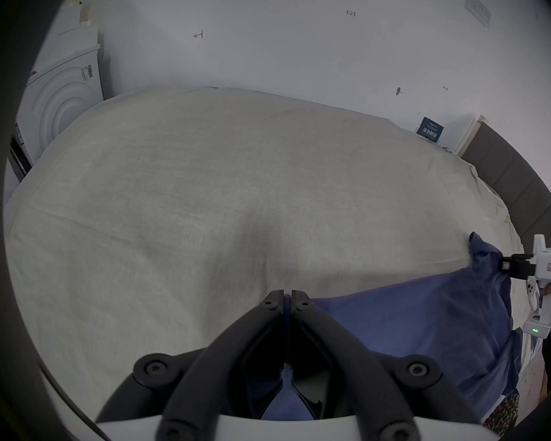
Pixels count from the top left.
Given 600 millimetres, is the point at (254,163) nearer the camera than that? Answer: Yes.
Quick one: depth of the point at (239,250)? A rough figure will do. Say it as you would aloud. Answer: Two hundred twenty-nine millimetres.
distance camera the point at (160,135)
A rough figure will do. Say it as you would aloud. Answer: Three hundred sixty-one millimetres.
